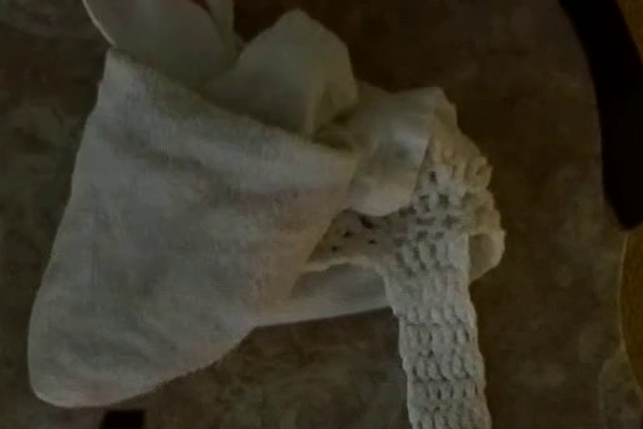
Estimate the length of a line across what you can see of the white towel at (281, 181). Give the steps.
Real span: about 21.2 cm
Edges: (72, 183), (488, 180)
Apparent span = sqrt((488 - 72)^2 + (183 - 180)^2) = 416 px
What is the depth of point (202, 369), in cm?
49.4
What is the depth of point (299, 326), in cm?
49.7
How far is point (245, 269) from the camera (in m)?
0.42
